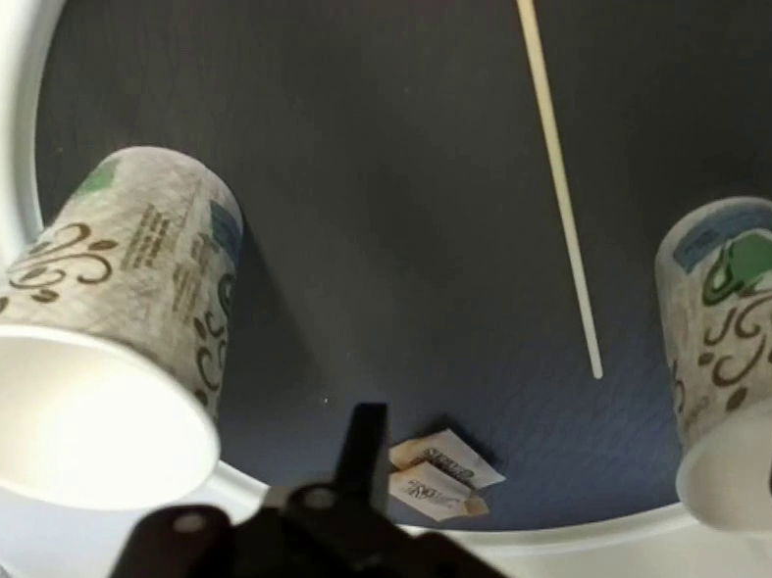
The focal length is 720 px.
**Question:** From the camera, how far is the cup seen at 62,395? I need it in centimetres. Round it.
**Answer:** 23 centimetres

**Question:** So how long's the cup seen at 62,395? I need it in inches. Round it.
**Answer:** 5 inches

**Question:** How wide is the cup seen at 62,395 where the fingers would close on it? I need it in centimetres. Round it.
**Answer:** 8 centimetres

